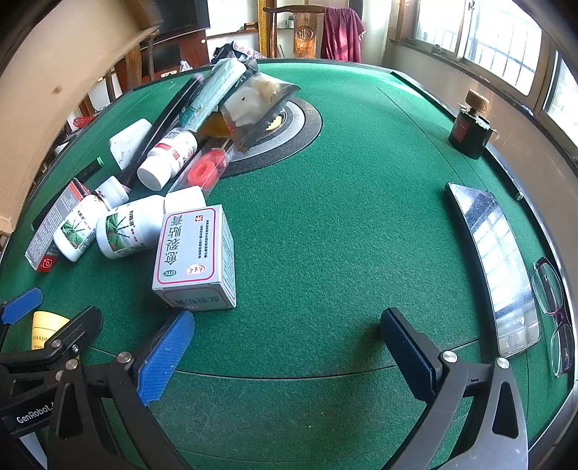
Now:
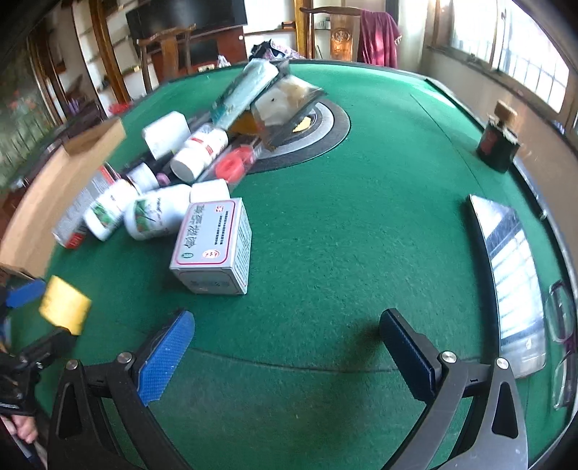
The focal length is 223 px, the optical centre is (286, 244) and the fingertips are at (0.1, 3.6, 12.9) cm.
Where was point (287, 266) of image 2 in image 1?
[275, 272]
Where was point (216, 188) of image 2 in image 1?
[192, 196]
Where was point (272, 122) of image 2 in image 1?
[244, 121]
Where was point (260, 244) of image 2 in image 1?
[244, 251]
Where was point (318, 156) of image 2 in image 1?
[292, 154]
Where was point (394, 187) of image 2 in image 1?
[373, 180]
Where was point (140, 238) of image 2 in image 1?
[115, 257]
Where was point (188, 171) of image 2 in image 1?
[155, 179]
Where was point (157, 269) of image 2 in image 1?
[137, 289]
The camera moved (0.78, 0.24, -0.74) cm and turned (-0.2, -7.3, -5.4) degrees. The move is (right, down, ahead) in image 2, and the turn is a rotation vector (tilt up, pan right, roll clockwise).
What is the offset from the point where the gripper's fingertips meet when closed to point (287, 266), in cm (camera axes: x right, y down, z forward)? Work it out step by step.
Same point in image 1: (275, 272)
Lens distortion: small
Corrected for the turn = (275, 272) rotated by (0.2, 7.3, 5.4) degrees = (301, 271)
Shift in x = 301 - 287 = 14 px
Pixels from centre = 301 - 286 = 15 px
Depth = (focal length * move right - pixels from centre * move ahead) / shift = (223 * 0.78 - 15 * (-0.74)) / 14 = (173.94 - (-11.1)) / 14 = 185.04 / 14 = 13.2 cm
Right of the camera = (x - centre x) * depth / focal length = (287 - 286) * 13.2 / 223 = 0.1 cm
Down from the camera = (y - centre y) * depth / focal length = (266 - 244) * 13.2 / 223 = 1.3 cm
Offset = (right, down, depth) - fingertips = (0.1, 1.3, 13.2) - (0.1, 3.6, 12.9) = (0.0, -2.3, 0.3) cm
Is that point where the fingertips would close? no
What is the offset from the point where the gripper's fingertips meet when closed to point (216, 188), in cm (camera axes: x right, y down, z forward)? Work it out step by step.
Same point in image 1: (192, 196)
Lens distortion: too large to triangulate
Depth by eye: about 14.0 cm
Right of the camera: about -4.6 cm
Down from the camera: about -3.7 cm
Offset = (right, down, depth) - fingertips = (-4.6, -3.7, 14.0) - (0.1, 3.6, 12.9) = (-4.7, -7.3, 1.1) cm
Is that point where the fingertips would close? no
